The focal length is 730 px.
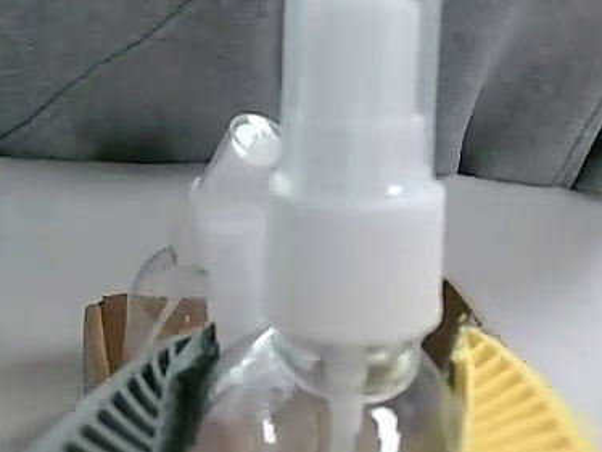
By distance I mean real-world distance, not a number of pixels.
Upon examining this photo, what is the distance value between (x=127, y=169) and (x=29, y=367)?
6.70 inches

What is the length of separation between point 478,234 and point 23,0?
309 millimetres

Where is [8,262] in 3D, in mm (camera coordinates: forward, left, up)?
(384, 154, -19)

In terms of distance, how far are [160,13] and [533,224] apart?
28.7cm

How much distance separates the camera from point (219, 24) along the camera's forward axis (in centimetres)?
38.4

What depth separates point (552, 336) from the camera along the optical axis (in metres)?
0.406

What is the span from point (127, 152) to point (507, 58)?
240 millimetres

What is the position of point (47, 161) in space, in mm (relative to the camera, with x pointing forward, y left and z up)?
(460, 161, 41)

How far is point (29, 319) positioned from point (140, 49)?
0.503 feet

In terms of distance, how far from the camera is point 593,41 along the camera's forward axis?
42.7 centimetres

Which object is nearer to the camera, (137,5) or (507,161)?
(137,5)

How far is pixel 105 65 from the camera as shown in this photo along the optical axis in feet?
1.309

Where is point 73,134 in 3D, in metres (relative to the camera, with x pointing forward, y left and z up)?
(0.443, 0.140, 0.056)

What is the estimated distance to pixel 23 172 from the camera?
448mm

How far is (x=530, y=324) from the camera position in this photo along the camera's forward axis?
1.355 feet

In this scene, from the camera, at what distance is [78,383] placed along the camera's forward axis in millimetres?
326

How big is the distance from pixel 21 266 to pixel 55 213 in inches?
1.88

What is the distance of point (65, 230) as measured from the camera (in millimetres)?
411

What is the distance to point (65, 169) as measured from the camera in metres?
0.457
